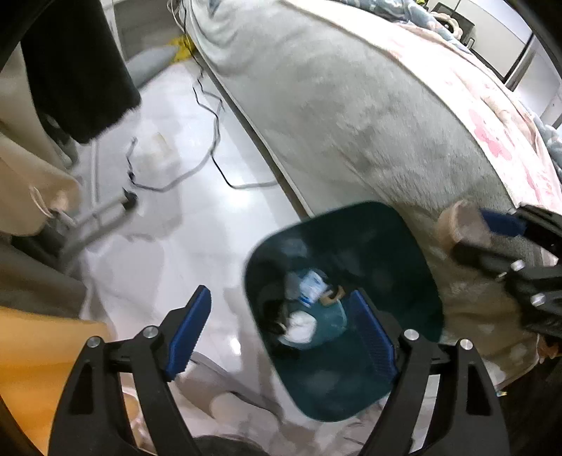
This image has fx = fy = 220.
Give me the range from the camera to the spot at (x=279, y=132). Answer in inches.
16.2 in
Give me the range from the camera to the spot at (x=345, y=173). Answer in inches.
11.5 in
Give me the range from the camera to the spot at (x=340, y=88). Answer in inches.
9.3 in
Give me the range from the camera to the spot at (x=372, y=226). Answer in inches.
10.9 in
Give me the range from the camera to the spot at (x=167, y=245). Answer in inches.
18.7 in
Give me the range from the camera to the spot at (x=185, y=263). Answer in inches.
18.4 in
